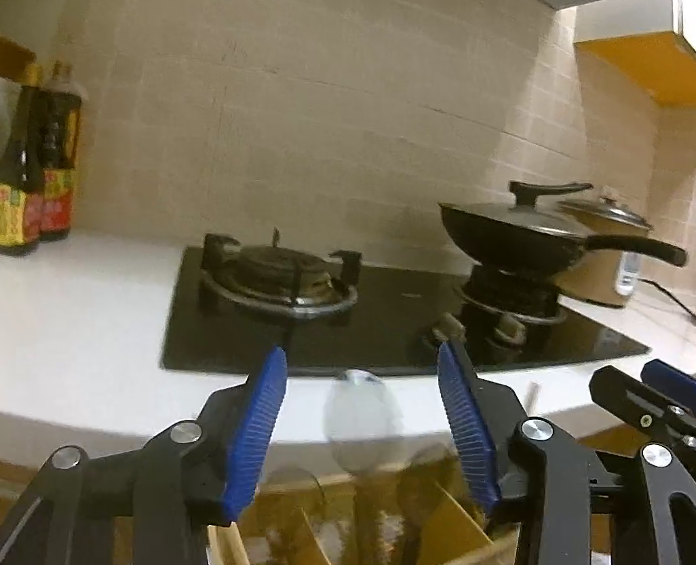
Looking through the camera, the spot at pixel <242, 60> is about 27.1 inches away.
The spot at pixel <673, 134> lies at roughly 41.2 inches from the camera.
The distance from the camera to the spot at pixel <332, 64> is 29.3 inches.
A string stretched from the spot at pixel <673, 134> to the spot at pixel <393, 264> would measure 44.2 inches.
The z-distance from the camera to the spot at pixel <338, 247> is 34.2 inches.
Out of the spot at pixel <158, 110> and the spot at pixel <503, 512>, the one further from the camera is the spot at pixel <158, 110>.
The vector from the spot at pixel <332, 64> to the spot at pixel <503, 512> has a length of 32.6 inches.
